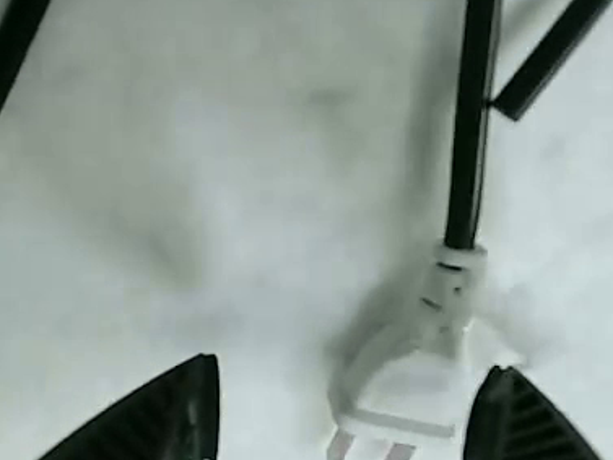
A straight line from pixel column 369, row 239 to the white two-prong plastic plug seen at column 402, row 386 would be 3 cm long.
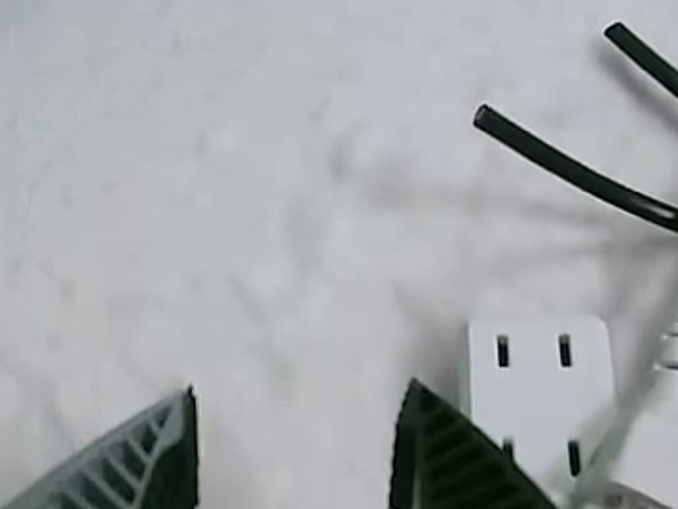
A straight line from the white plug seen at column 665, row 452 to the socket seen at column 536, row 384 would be 3 cm long.
